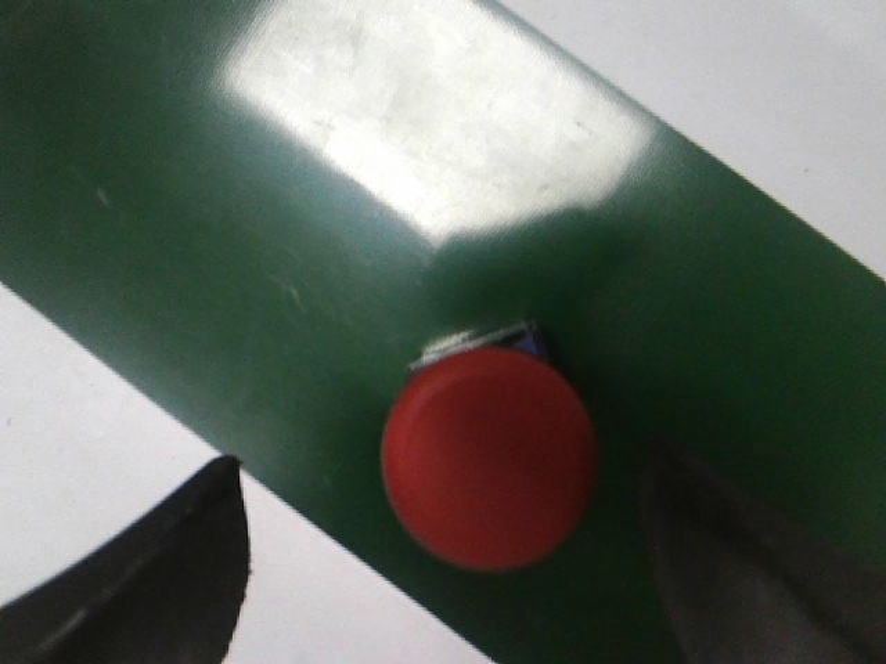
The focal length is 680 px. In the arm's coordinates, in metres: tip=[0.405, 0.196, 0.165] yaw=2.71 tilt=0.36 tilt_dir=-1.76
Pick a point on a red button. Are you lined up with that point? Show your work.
Red button: at (490, 450)
Where the gripper would land: (457, 481)
Offset right in the picture ≈ 0.007 m
Offset up in the picture ≈ 0.006 m
Picture right, in the arm's axes = (cos(yaw), sin(yaw)) = (cos(2.71), sin(2.71)) = (-0.908, 0.418)
Picture up, in the arm's axes = (-sin(yaw), cos(yaw)) = (-0.418, -0.908)
Move = offset right × picture right + offset up × picture up = 0.007 × (-0.908, 0.418) + 0.006 × (-0.418, -0.908) = (-0.009, -0.003) m
Goal = tip + move = (0.405, 0.196) + (-0.009, -0.003) = (0.396, 0.193) m
Distance to move = √((-0.009)² + (-0.003)²) = 0.009 m
Lined up (within 0.02 m)? 0.009 < 0.02, so yes
